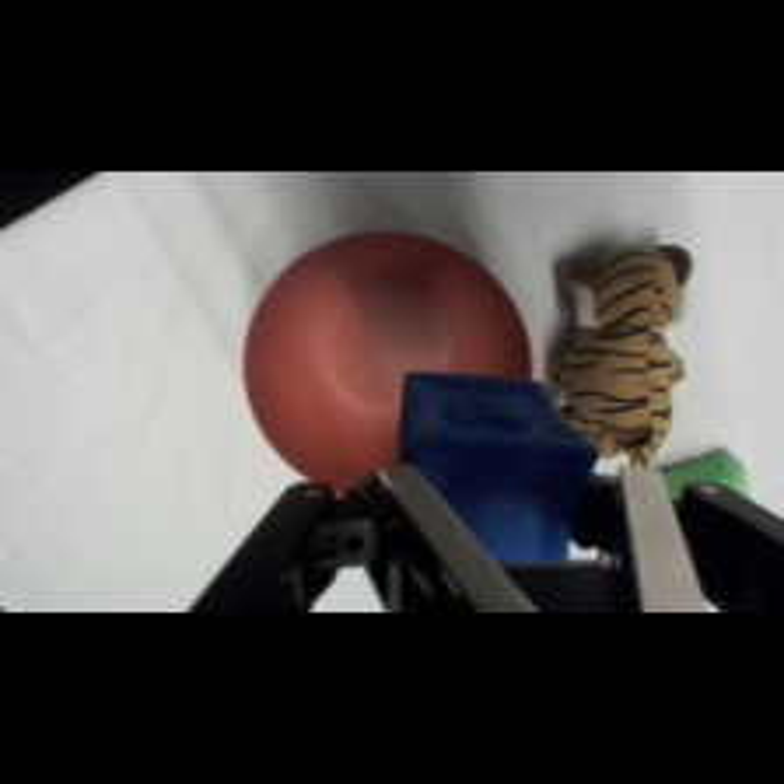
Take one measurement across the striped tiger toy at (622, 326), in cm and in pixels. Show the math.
Actual size ~ 12.5 cm
Edge pixels: (603, 458), (634, 247)
Apparent size = sqrt((634 - 603)**2 + (458 - 247)**2) = 213 px
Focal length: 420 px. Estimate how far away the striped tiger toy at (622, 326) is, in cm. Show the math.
Distance from the camera = focal length * actual size / apparent size = 420 * 12.5 / 213 = 24.6 cm
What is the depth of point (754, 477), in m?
0.343
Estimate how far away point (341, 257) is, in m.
0.258
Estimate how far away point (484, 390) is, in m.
0.150
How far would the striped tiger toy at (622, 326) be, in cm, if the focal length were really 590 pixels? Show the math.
Distance from the camera = focal length * actual size / apparent size = 590 * 12.5 / 213 = 34.6 cm
